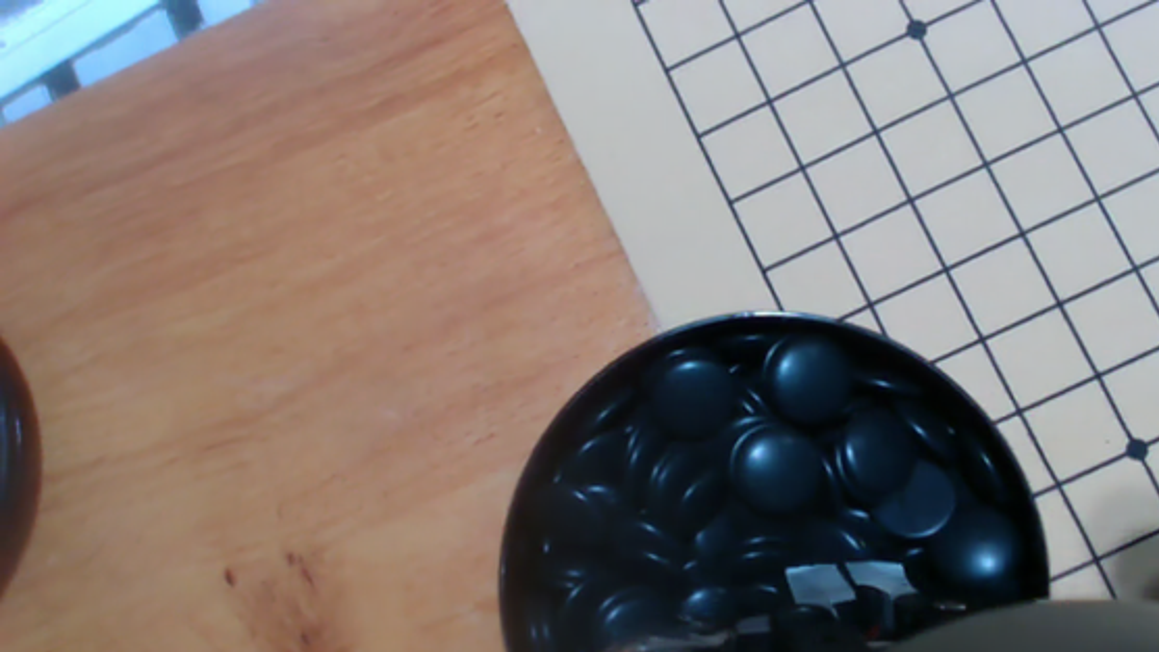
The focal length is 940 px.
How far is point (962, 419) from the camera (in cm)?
22.5
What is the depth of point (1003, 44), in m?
0.277
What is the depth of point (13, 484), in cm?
27.5
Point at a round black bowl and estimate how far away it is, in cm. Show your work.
Location: (770, 446)
Edges: (508, 520), (1000, 438)
Size in pixels = √((1000 − 508)² + (520 − 438)²) = 499 px
Physical size ≈ 12.0 cm
Distance = focal length × physical size ÷ size in pixels = 940 × 12.0 ÷ 499 = 22.6 cm
